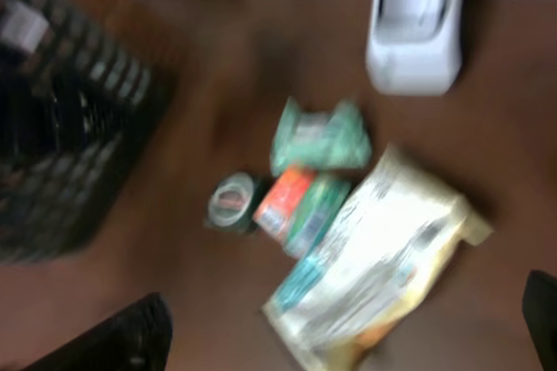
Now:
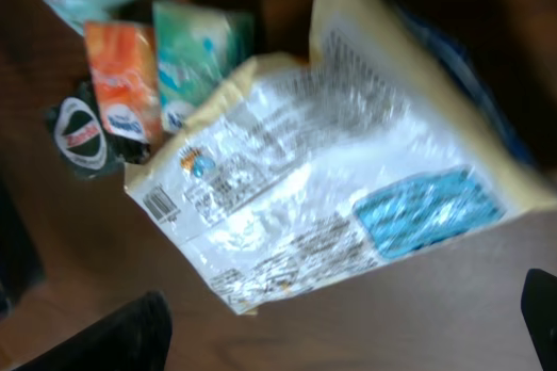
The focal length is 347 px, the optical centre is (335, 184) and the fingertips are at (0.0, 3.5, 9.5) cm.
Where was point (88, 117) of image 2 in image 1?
[240, 199]
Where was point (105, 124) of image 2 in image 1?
[257, 213]
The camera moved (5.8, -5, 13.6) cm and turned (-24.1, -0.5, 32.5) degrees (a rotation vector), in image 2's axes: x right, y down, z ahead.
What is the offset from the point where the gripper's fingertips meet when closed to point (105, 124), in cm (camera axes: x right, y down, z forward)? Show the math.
In image 1: (257, 213)
Lens distortion: small
Corrected for the turn = (257, 213) rotated by (24.1, 0.5, -32.5) degrees = (245, 110)
Disparity in x = 245 - 105 = 140 px
Pixels from centre = 245 - 335 = -90 px
Depth = (focal length * move right - pixels from centre * move ahead) / disparity = (347 * 5.8 - (-90) * 13.6) / 140 = (2012.6 - (-1224)) / 140 = 3236.6 / 140 = 23.1 cm
Right of the camera ≈ -15.5 cm
Down from the camera ≈ -4.0 cm
From the fingertips = (right, down, depth) - fingertips = (-15.5, -4.0, 23.1) - (0.0, 3.5, 9.5) = (-15.5, -7.5, 13.6) cm
Is that point where the fingertips would close? no
